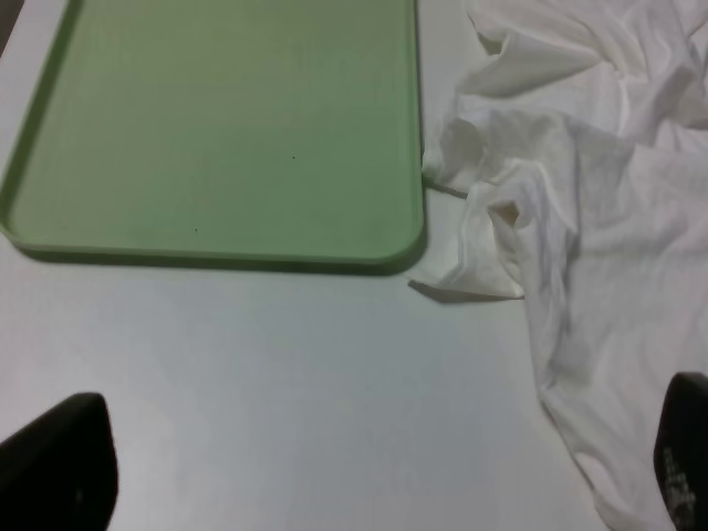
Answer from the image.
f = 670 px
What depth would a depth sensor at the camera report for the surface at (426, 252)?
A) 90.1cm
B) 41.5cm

B) 41.5cm

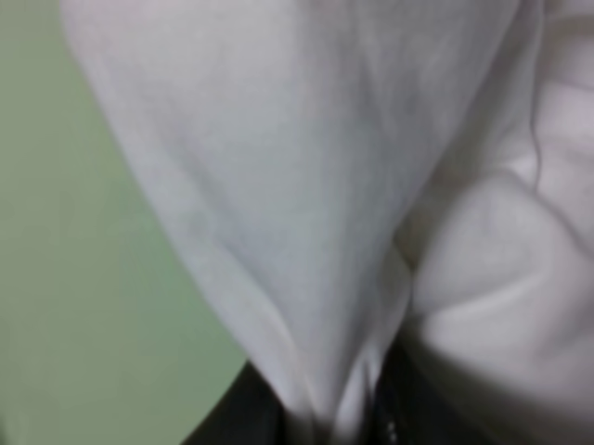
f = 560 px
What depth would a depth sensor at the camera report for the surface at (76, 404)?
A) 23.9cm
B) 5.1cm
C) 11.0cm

A) 23.9cm

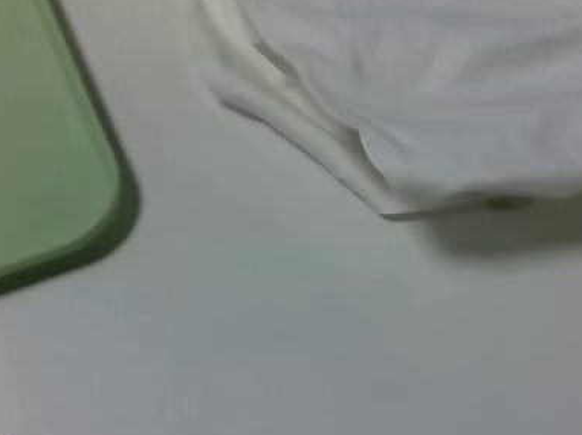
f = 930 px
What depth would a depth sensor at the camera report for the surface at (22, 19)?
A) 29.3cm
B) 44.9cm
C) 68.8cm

B) 44.9cm

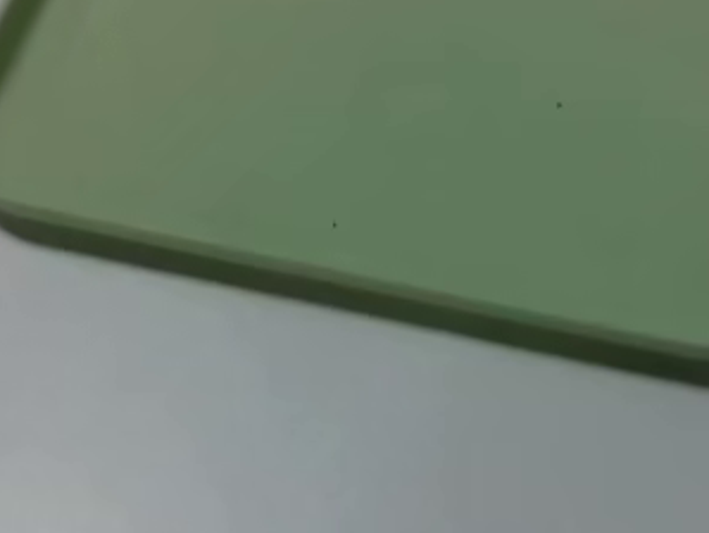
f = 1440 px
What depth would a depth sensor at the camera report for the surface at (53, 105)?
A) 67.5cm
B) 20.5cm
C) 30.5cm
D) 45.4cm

D) 45.4cm

